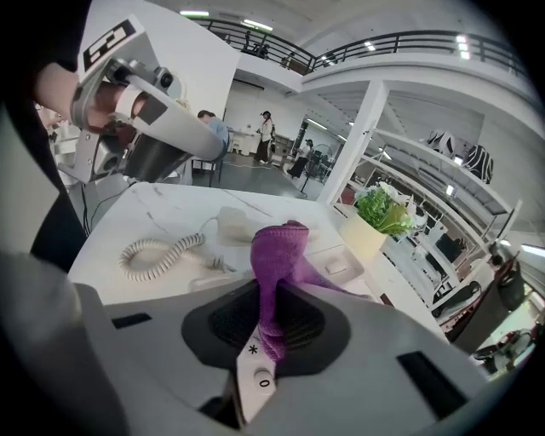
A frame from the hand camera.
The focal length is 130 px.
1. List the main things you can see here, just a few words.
cloth, coiled cord, potted plant, table, shelves, people, gripper
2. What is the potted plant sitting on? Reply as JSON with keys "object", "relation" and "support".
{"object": "potted plant", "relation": "on", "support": "white table"}
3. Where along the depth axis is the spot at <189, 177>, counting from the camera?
157 cm
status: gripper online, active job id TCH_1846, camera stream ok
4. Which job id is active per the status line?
The active job id is TCH_1846.
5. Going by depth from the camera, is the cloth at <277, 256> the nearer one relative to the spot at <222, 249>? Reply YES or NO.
YES
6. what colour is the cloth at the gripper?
The cloth is purple.
